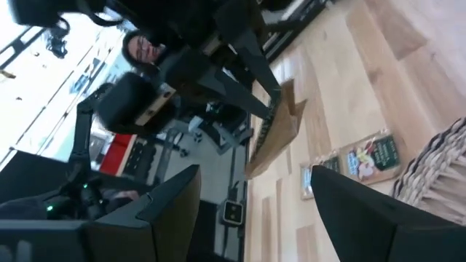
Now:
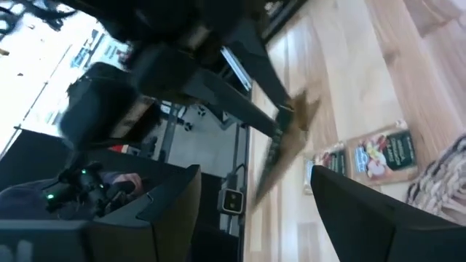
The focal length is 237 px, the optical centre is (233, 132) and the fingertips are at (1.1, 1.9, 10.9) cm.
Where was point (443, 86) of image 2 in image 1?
[417, 98]
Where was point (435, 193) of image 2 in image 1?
[416, 186]
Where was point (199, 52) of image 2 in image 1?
[212, 58]
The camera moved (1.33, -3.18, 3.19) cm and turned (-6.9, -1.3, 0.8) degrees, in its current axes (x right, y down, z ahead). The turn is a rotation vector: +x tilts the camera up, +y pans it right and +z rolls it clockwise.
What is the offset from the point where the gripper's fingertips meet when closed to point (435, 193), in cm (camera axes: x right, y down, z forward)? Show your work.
In image 1: (416, 186)
Lens distortion: small
With the camera's turn undone = (416, 186) rotated by (6.9, 1.3, -0.8) degrees = (422, 155)
Disparity in y = 155 - 193 = -38 px
Pixels from centre = 155 - 132 = 23 px
Depth = (focal length * move down - pixels from centre * move ahead) / disparity = (237 * (-3.18) - 23 * 3.19) / (-38) = (-753.66 - 73.37) / (-38) = -827.03 / (-38) = 21.8 cm
Right of the camera ~ 18.9 cm
Down from the camera ~ 5.7 cm
Offset = (right, down, depth) - fingertips = (18.9, 5.7, 21.8) - (1.1, 1.9, 10.9) = (17.8, 3.8, 10.9) cm
If I closed now, would that point be between the fingertips? no
